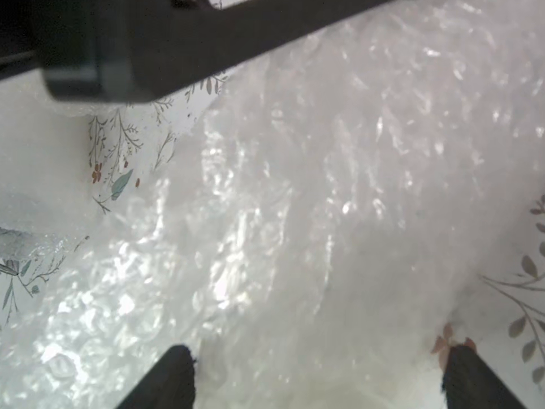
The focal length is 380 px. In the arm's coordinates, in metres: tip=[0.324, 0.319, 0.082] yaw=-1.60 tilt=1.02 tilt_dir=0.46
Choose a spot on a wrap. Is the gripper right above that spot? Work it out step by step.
Wrap: at (370, 173)
Spot straight below the gripper: (323, 370)
Error right in the image ≈ 0.023 m
Error up in the image ≈ 0.041 m
Image right, in the arm's axes = (cos(yaw), sin(yaw)) = (cos(-1.60), sin(-1.60)) = (-0.029, -1.000)
Image up, in the arm's axes = (-sin(yaw), cos(yaw)) = (1.000, -0.029)
Move = error right × image right + error up × image up = 0.023 × (-0.029, -1.000) + 0.041 × (1.000, -0.029) = (0.040, -0.024) m
Goal = tip + move = (0.324, 0.319) + (0.040, -0.024) = (0.364, 0.295) m
Length of the move = √(0.040² + (-0.024)²) = 0.047 m
Lined up (within 0.02 m)? 0.047 ≥ 0.02, so no
